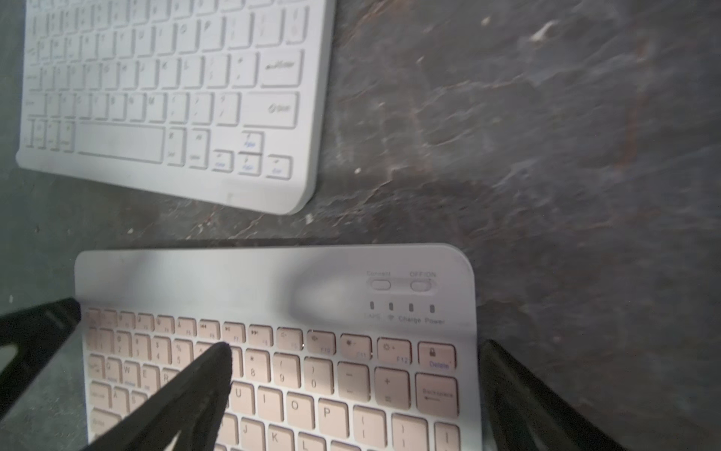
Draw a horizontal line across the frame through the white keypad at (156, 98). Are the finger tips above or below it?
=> In the frame, the finger tips are below the white keypad at (156, 98).
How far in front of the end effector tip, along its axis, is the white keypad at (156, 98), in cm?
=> 9.6 cm.
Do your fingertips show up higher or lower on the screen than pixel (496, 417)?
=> The fingertips are higher in the 2D image.
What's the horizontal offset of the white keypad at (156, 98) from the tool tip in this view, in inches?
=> Around 4.6 in to the left.
